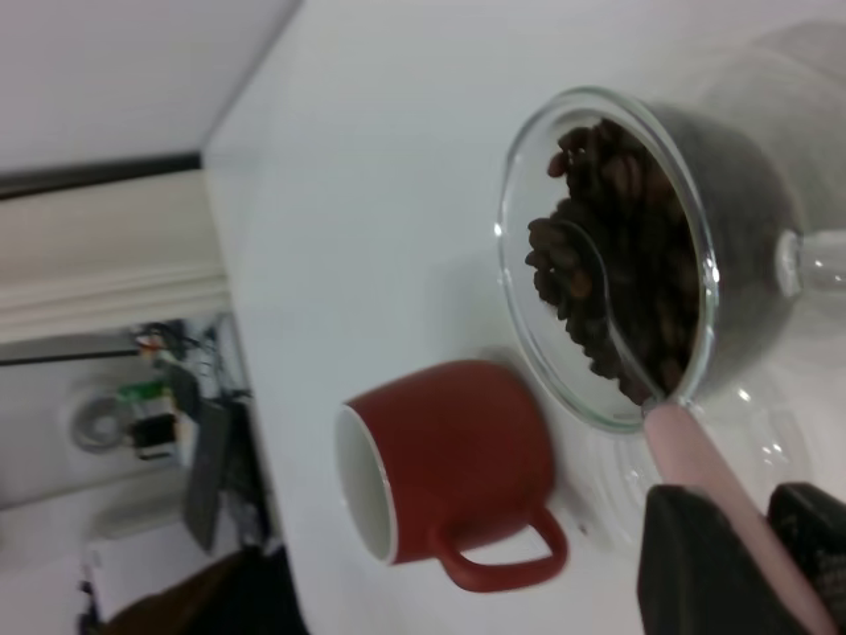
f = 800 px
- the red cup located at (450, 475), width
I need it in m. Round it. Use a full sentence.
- The span of the red cup located at (450, 475) from edge to edge is 0.11 m.
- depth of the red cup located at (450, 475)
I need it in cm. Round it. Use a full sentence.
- Seen from the camera, the red cup located at (450, 475) lies at a depth of 36 cm.
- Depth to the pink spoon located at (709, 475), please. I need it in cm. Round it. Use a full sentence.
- The pink spoon located at (709, 475) lies at roughly 13 cm from the camera.
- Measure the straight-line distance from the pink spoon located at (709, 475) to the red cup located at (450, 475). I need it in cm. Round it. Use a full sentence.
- The direct distance between the pink spoon located at (709, 475) and the red cup located at (450, 475) works out to 23 cm.
